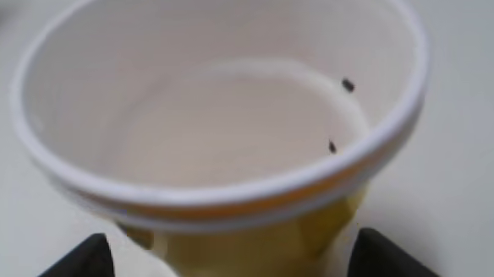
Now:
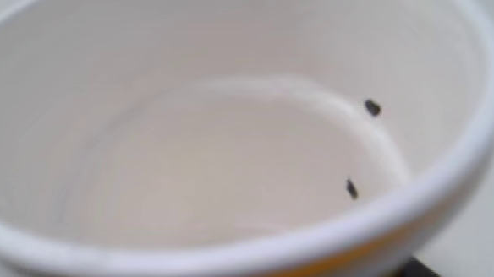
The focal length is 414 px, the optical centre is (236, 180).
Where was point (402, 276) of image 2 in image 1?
on the gripper
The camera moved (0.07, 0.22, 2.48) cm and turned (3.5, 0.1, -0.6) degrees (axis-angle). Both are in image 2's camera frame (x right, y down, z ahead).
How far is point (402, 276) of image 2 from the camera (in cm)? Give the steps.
Same point in image 1: it moves with the camera, so can't triangulate
Estimated depth ≈ 9.4 cm
